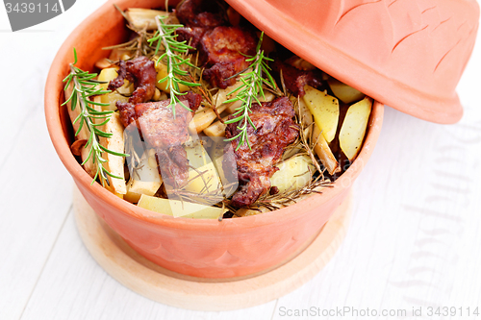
From one end to the other, the rosemary sprig at (89, 116) is roughly 0.094 m.
The wooden trivet at (196, 286) and the cooked vegetable piece at (180, 208) sit about 0.106 m from each other.
Measured from the camera, the wooden trivet is 0.512 m away.
The direct distance between the rosemary sprig at (89, 116) and the roasted meat piece at (261, 148) works out to 0.115 m.
